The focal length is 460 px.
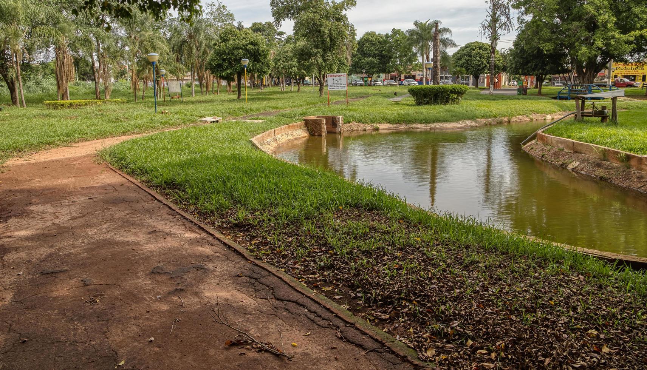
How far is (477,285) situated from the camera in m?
3.42

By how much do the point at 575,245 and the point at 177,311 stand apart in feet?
14.8

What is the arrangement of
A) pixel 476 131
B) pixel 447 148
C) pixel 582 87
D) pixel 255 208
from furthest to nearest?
pixel 582 87, pixel 476 131, pixel 447 148, pixel 255 208

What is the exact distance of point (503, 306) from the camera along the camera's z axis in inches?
123

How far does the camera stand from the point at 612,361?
101 inches

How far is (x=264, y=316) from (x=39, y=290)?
184 cm

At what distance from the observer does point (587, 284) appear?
3457 mm

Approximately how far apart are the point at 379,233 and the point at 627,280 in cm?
212

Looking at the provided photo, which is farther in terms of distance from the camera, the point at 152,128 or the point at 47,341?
the point at 152,128

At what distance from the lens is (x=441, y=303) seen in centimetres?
323

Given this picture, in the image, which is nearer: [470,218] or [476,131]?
[470,218]

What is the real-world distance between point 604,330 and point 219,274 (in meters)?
2.85

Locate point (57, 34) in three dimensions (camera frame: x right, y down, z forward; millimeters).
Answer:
(-15091, -8548, 25875)

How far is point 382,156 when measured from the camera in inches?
460

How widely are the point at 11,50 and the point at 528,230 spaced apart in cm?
2783

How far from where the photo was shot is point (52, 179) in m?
7.57

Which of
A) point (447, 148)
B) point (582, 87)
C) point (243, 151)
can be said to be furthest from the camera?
point (582, 87)

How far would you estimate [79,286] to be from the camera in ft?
11.9

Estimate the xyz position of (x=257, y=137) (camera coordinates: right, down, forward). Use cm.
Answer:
(-178, -128, 1238)

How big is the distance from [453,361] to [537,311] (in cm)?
78

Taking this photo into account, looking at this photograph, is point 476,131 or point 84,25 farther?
point 84,25

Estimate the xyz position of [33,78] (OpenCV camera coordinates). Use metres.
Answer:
(-23.79, -8.77, 37.44)

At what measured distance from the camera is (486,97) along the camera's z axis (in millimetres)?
32156
